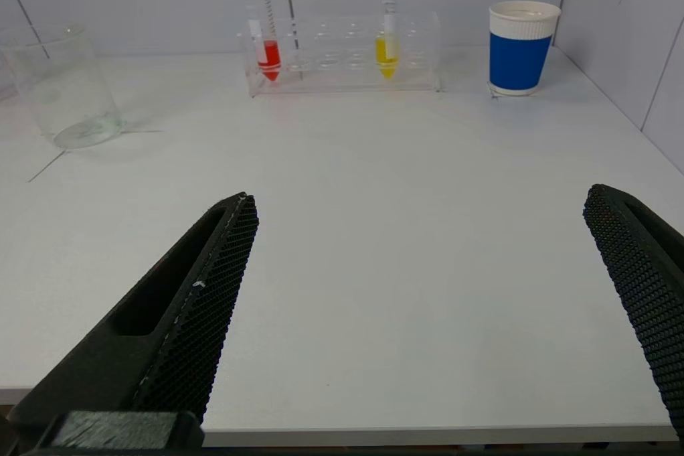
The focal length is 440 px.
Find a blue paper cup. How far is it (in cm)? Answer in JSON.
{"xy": [522, 18], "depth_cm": 45.7}
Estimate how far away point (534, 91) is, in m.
0.527
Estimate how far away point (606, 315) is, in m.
0.261
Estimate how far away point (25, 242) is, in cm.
32.9
